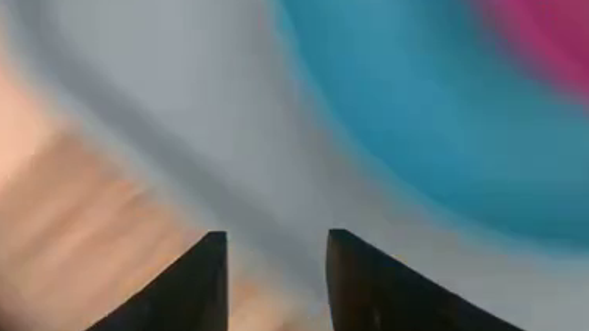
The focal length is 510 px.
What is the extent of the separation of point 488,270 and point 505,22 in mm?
109

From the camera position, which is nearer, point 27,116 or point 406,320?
point 406,320

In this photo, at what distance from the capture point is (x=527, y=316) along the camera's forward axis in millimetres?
240

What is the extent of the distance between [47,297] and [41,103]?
9.5 centimetres

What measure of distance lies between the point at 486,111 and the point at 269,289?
0.125m

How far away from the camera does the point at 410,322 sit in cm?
7.0

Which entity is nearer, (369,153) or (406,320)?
(406,320)

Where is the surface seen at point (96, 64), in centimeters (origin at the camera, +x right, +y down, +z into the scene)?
(-9.3, -4.7, 22.7)

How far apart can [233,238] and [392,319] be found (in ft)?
0.544

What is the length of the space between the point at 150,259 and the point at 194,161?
0.052 metres

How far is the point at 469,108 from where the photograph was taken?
22.7cm

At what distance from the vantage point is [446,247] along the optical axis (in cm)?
23.6

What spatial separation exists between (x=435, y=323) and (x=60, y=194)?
8.28 inches

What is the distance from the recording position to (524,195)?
0.228 metres

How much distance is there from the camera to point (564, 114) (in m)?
0.229

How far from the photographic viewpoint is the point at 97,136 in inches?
9.06

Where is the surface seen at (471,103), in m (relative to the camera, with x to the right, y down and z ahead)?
(0.075, -0.027, 0.227)

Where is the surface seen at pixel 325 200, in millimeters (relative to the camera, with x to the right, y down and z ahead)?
(13, 16, 234)

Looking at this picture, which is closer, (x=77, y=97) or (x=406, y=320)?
(x=406, y=320)

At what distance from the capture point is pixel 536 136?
22.9 centimetres

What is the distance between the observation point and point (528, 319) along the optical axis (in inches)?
9.45
